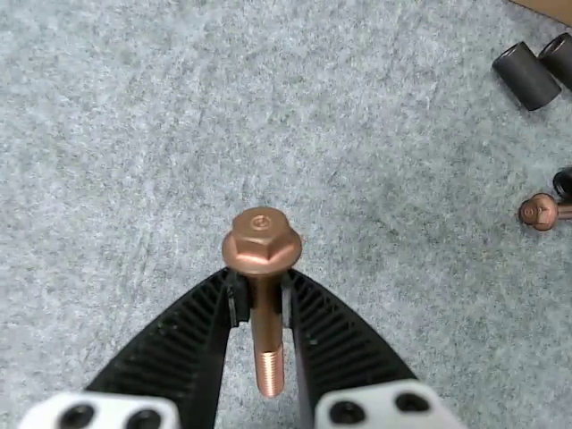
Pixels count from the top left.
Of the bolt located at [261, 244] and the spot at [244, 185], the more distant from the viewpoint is the spot at [244, 185].
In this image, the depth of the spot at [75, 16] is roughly 22 cm.
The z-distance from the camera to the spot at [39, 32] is 22 cm.
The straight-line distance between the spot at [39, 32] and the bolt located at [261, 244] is 19 cm.
